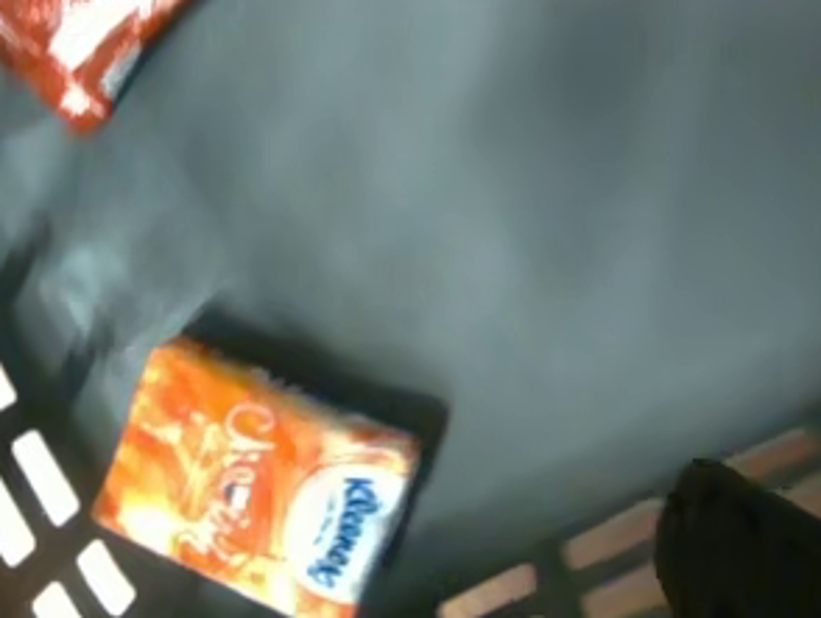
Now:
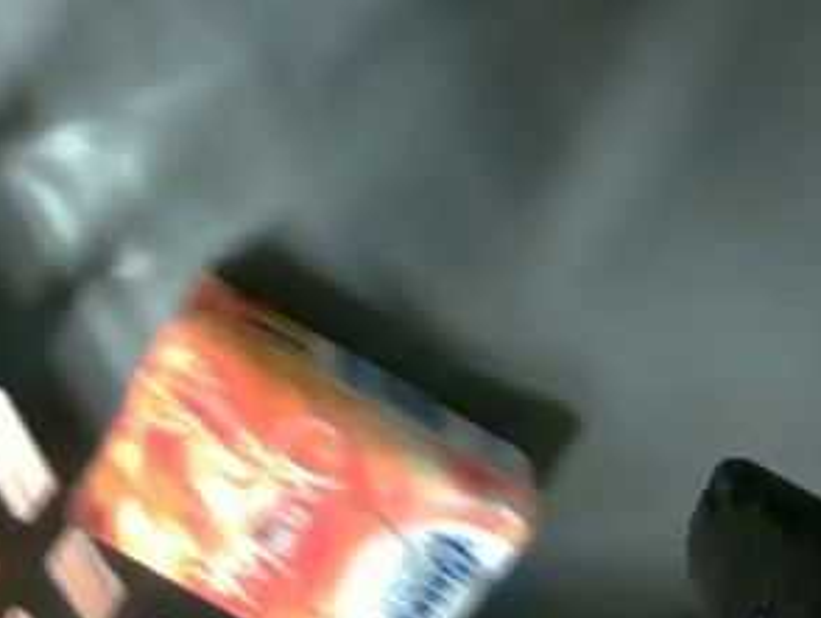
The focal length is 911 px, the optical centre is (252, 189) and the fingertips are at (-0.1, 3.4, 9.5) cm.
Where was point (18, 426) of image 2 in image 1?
[51, 462]
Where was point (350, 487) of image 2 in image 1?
[279, 446]
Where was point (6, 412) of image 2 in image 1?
[42, 450]
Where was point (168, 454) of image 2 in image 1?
[156, 449]
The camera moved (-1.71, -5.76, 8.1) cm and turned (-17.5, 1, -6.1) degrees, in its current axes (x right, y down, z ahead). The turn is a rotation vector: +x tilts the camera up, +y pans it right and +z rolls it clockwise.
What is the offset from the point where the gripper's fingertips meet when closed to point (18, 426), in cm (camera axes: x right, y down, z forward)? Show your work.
In image 1: (51, 462)
Lens distortion: small
Without the rotation = (51, 462) rotated by (17.5, -1, 6.1) degrees = (30, 154)
Disparity in y = 154 − 426 = -272 px
Pixels from centre = 154 − 189 = -35 px
Depth = (focal length × move down − pixels from centre × move ahead) / disparity = (911 × (-5.76) − (-35) × 8.1) / (-272) = (-5247.36 − (-283.5)) / (-272) = -4963.86 / (-272) = 18.2 cm
Right of the camera = (x − centre x) × depth / focal length = (18 − 252) × 18.2 / 911 = -4.7 cm
Down from the camera = (y − centre y) × depth / focal length = (426 − 189) × 18.2 / 911 = 4.7 cm
From the fingertips = (right, down, depth) − fingertips = (-4.7, 4.7, 18.2) − (-0.1, 3.4, 9.5) = (-4.6, 1.3, 8.7) cm
Between the fingers? no
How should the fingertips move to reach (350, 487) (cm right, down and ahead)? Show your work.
In image 1: (279, 446)
Lens distortion: small
Without the rotation = (279, 446) rotated by (17.5, -1, 6.1) degrees = (250, 162)
Disparity in y = 162 − 487 = -325 px
Pixels from centre = 162 − 189 = -27 px
Depth = (focal length × move down − pixels from centre × move ahead) / disparity = (911 × (-5.76) − (-27) × 8.1) / (-325) = (-5247.36 − (-218.7)) / (-325) = -5028.66 / (-325) = 15.5 cm
Right of the camera = (x − centre x) × depth / focal length = (350 − 252) × 15.5 / 911 = 1.7 cm
Down from the camera = (y − centre y) × depth / focal length = (487 − 189) × 15.5 / 911 = 5.1 cm
From the fingertips = (right, down, depth) − fingertips = (1.7, 5.1, 15.5) − (-0.1, 3.4, 9.5) = (1.8, 1.7, 6.0) cm
Between the fingers? no
